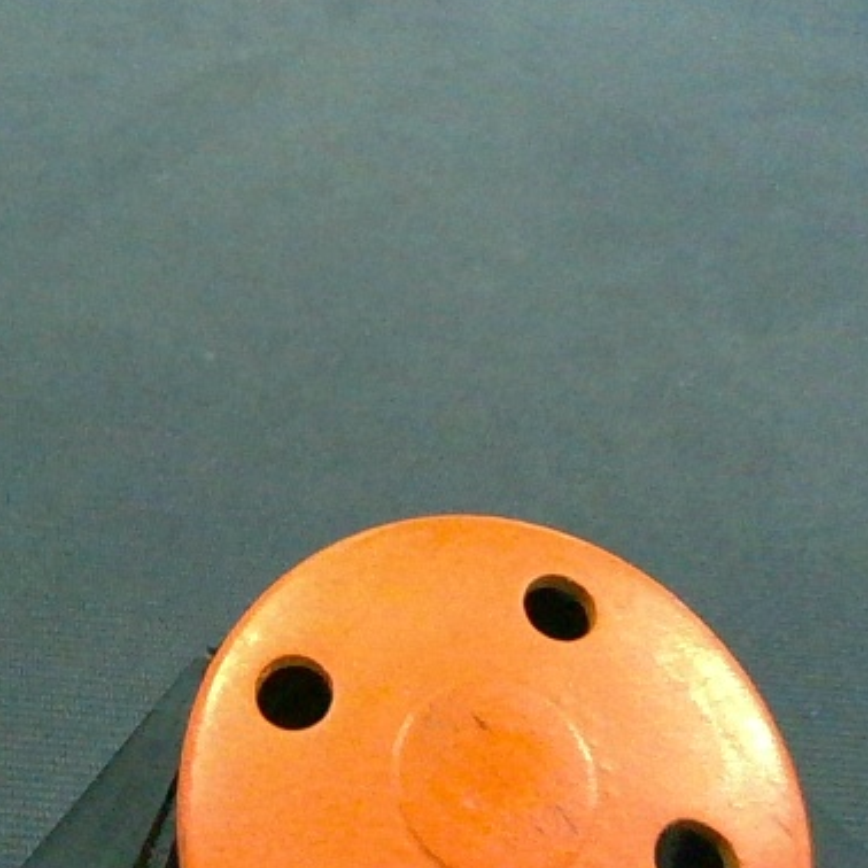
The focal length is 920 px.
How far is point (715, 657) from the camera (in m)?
0.070
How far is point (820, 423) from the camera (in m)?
0.334
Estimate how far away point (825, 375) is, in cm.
35.5
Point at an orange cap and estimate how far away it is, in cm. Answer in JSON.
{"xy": [485, 772], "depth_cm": 6.6}
